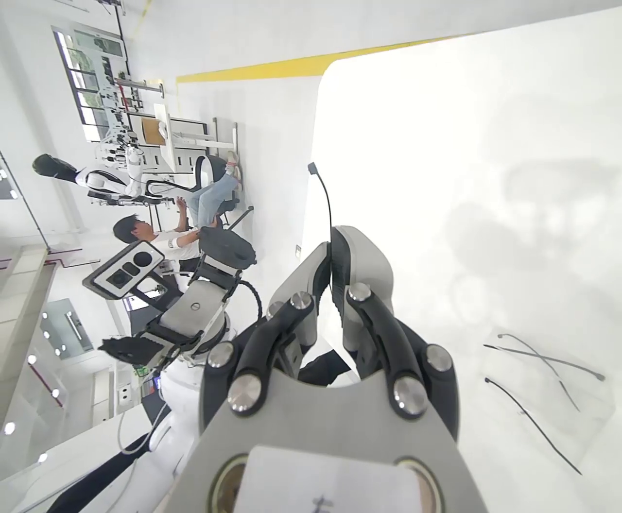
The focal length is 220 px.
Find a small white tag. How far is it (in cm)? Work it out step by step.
Pixel: (282, 480)
Opposite edges: (242, 479), (417, 479)
Size in the image = 417 - 242 = 175 px
Physical size ≈ 3.5 cm
Distance = focal length · physical size / size in the image = 220 · 3.5 / 175 = 4.4 cm
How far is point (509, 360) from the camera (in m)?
0.257
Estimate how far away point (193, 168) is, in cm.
264.3
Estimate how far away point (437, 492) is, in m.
0.044
